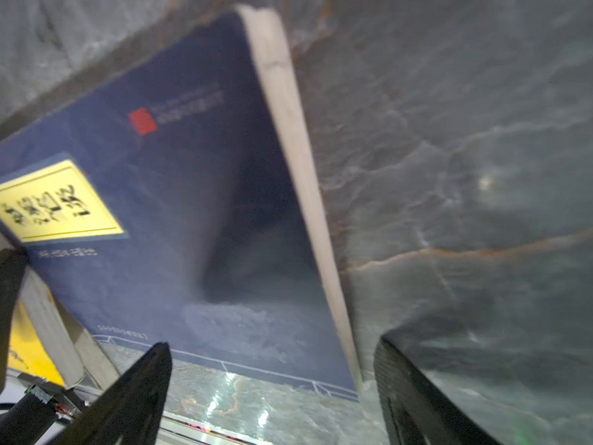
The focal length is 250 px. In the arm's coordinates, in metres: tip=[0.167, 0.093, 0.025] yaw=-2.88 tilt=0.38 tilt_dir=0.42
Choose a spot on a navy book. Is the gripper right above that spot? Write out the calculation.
Navy book: pixel (161, 218)
Where the gripper would land: (277, 334)
Offset right in the picture: about -0.041 m
Offset up in the picture: about 0.046 m
Picture right, in the arm's axes = (cos(yaw), sin(yaw)) = (cos(-2.88), sin(-2.88)) = (-0.966, -0.259)
Picture up, in the arm's axes = (-sin(yaw), cos(yaw)) = (0.259, -0.966)
Move = offset right * picture right + offset up * picture up = -0.041 * (-0.966, -0.259) + 0.046 * (0.259, -0.966) = (0.052, -0.034) m
New position = tip + move = (0.167, 0.093) + (0.052, -0.034) = (0.219, 0.059) m
Length of the move = sqrt(0.052^2 + (-0.034)^2) = 0.062 m
Lined up (within 0.02 m)? 0.062 >= 0.02, so no
